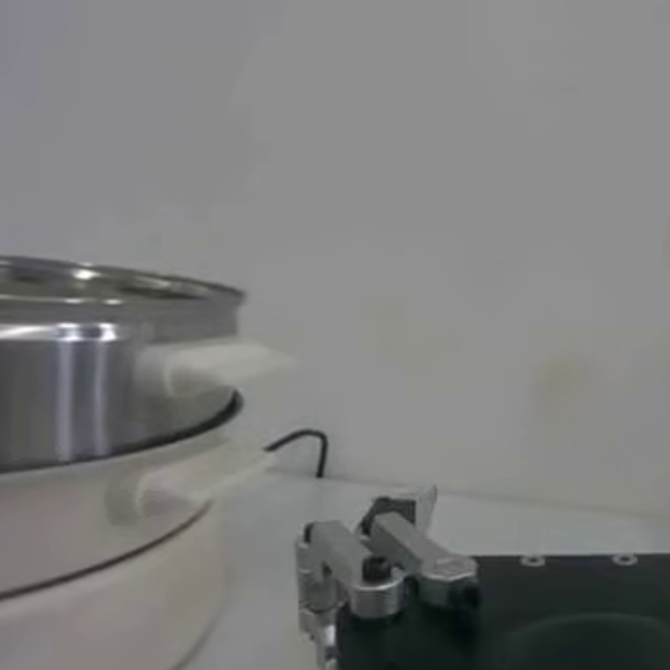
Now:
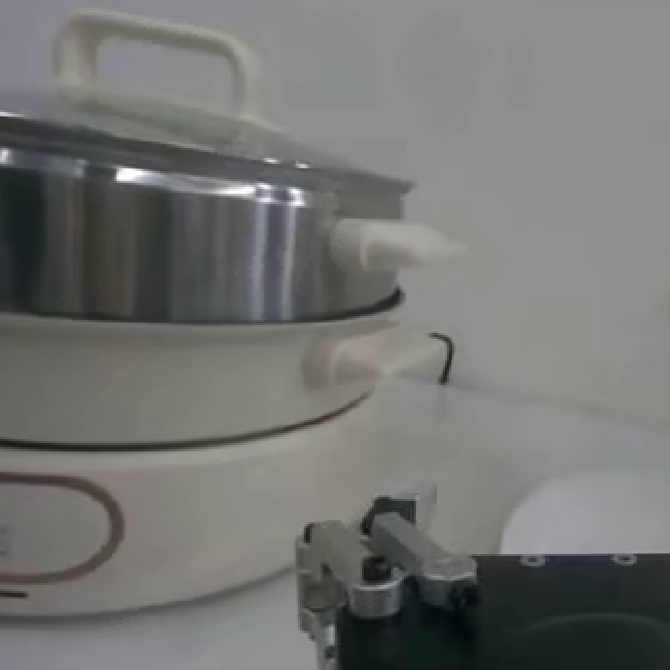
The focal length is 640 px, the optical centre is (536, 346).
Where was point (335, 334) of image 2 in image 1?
[151, 463]
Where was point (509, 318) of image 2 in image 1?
[384, 405]
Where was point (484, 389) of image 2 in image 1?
[360, 479]
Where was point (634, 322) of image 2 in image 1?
[508, 401]
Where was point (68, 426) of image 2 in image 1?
out of view
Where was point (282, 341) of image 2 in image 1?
[92, 478]
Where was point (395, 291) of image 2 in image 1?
[230, 405]
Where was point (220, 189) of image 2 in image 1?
[13, 333]
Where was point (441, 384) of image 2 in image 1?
[317, 477]
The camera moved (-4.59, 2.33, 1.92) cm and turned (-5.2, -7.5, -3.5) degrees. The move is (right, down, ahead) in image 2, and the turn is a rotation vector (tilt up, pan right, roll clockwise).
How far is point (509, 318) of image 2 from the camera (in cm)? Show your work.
In image 1: (384, 405)
Lens distortion: small
With the camera's turn undone = (384, 405) rotated by (5.2, 7.5, 3.5) degrees = (469, 339)
Parallax in x = 469 - 509 = -40 px
Pixels from centre = 469 - 536 = -67 px
Depth = (focal length * move right - pixels from centre * move ahead) / parallax = (640 * (-4.59) - (-67) * 1.92) / (-40) = (-2937.6 - (-128.64)) / (-40) = -2808.96 / (-40) = 70.2 cm
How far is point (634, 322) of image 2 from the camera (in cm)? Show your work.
In image 1: (508, 401)
Lens distortion: small
With the camera's turn undone = (508, 401) rotated by (5.2, 7.5, 3.5) degrees = (590, 344)
Parallax in x = 590 - 634 = -44 px
Pixels from centre = 590 - 536 = 54 px
Depth = (focal length * move right - pixels from centre * move ahead) / parallax = (640 * (-4.59) - 54 * 1.92) / (-44) = (-2937.6 - 103.68) / (-44) = -3041.28 / (-44) = 69.1 cm
